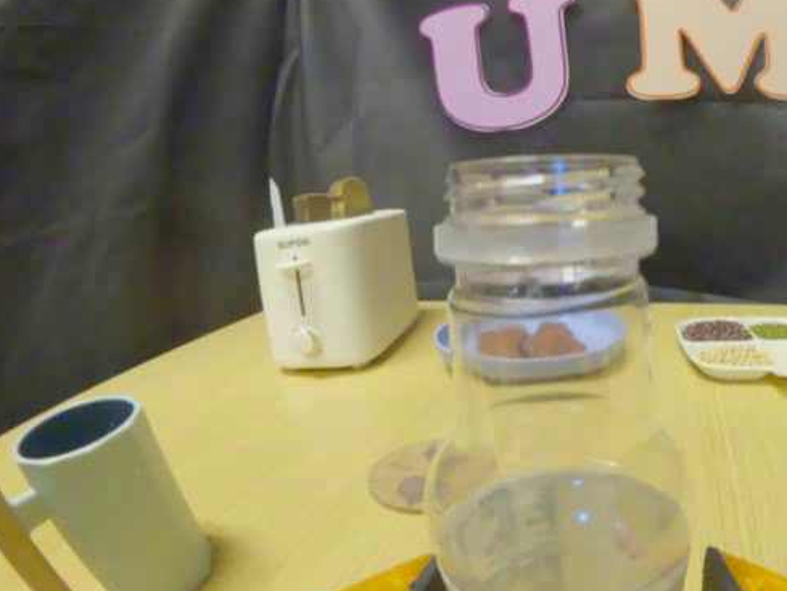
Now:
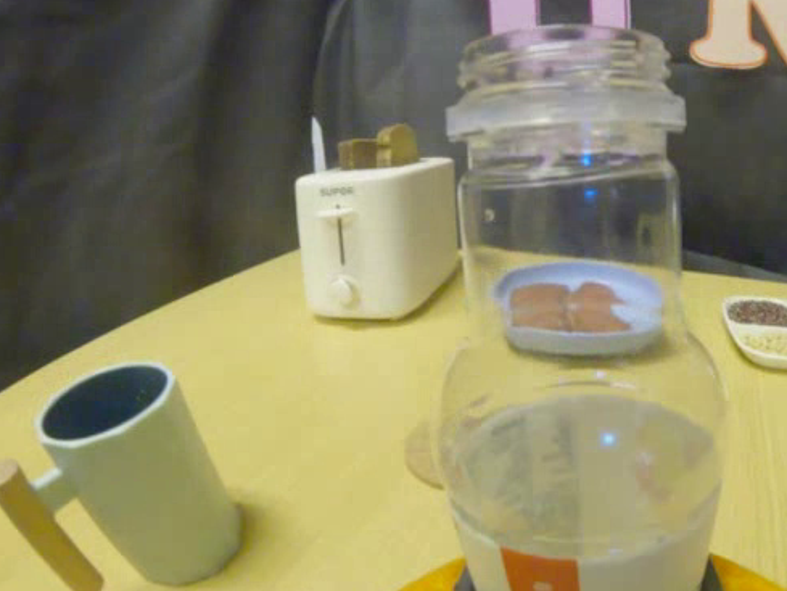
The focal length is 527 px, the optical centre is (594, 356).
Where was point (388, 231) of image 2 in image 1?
[345, 280]
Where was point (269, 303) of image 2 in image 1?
[237, 360]
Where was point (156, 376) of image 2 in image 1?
[124, 405]
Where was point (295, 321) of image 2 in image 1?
[262, 374]
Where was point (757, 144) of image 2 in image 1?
[698, 171]
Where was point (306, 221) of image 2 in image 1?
[266, 274]
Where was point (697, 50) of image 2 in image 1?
[634, 85]
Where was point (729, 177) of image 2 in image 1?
[676, 207]
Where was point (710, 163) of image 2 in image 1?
[655, 195]
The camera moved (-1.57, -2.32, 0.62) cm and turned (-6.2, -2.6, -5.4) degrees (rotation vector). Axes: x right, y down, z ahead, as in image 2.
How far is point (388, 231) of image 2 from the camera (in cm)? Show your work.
Match in image 1: (345, 280)
Lens distortion: too large to triangulate
Estimated depth: about 46.3 cm
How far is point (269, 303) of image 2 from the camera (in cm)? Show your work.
Match in image 1: (237, 360)
Lens distortion: too large to triangulate
Estimated depth: about 55.9 cm
